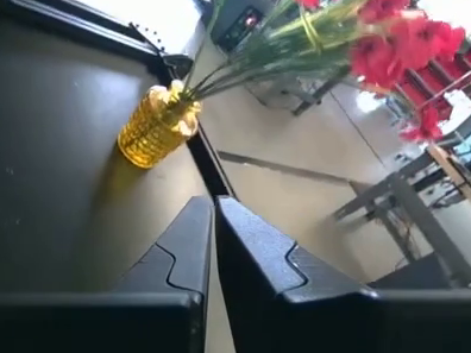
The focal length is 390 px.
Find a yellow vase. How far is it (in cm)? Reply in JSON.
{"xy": [163, 124], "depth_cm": 43.2}
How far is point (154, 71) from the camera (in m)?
0.641
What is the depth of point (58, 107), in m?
0.440
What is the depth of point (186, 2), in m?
3.613
